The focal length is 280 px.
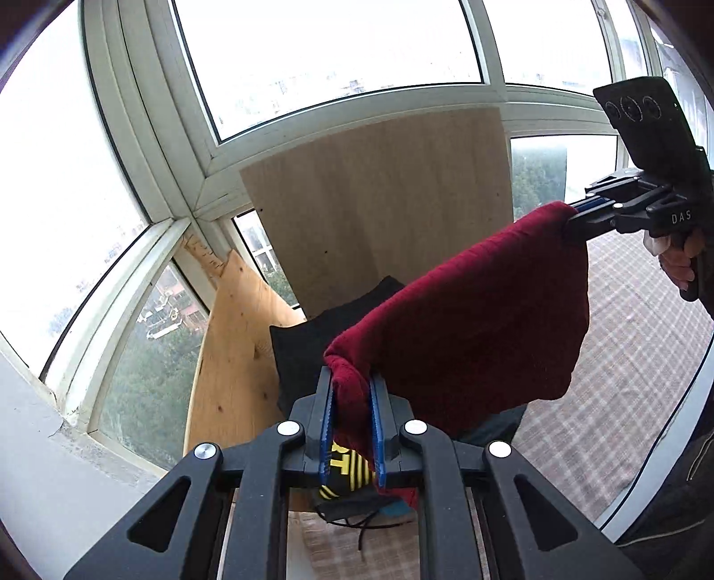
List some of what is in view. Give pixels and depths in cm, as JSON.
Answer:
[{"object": "red garment", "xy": [469, 330], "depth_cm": 13.2}]

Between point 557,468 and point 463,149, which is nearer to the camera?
point 557,468

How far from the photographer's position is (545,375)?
143mm

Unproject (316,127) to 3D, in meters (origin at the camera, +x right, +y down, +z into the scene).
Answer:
(-0.057, -0.274, 0.364)

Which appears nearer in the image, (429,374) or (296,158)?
(429,374)

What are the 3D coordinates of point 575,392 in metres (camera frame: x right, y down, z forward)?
(0.363, 0.147, 0.320)

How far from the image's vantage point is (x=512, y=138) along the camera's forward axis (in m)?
0.53

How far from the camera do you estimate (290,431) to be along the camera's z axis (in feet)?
0.24

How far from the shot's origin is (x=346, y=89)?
1.225 feet

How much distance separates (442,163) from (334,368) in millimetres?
445

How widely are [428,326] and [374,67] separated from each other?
498 mm

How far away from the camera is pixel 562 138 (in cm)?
56.2

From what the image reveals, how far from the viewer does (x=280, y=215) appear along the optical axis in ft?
1.30

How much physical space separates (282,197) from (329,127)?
137 millimetres

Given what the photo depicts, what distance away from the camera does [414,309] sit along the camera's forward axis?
12.7cm

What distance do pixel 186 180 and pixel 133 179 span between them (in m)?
0.10

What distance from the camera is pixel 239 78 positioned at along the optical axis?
1.033 ft

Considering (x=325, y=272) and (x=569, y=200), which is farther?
(x=569, y=200)
